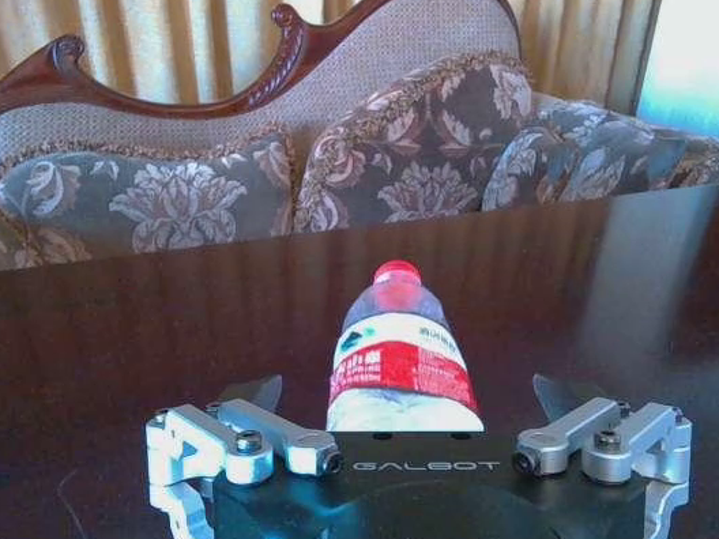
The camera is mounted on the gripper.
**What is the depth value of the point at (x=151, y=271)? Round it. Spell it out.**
forty-four centimetres

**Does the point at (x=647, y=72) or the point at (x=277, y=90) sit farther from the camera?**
the point at (x=647, y=72)

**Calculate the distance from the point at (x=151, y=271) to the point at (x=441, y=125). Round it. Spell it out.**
one hundred nineteen centimetres

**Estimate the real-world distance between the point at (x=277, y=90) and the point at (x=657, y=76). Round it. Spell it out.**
one hundred fifty-seven centimetres

